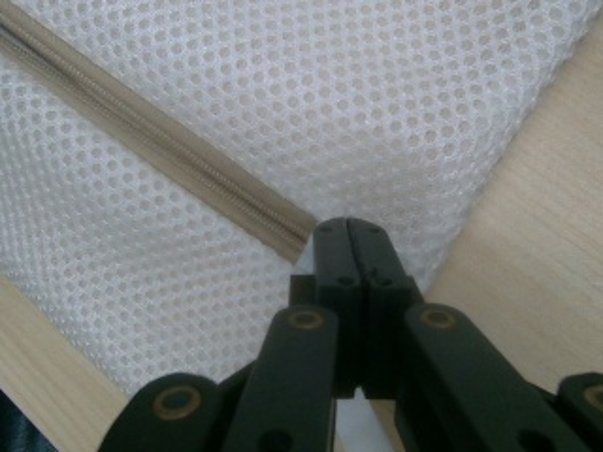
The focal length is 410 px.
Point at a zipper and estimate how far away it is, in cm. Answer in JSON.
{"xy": [162, 142], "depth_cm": 12.0}
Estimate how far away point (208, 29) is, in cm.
11.7
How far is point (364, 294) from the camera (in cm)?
6.8
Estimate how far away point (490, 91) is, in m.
0.10
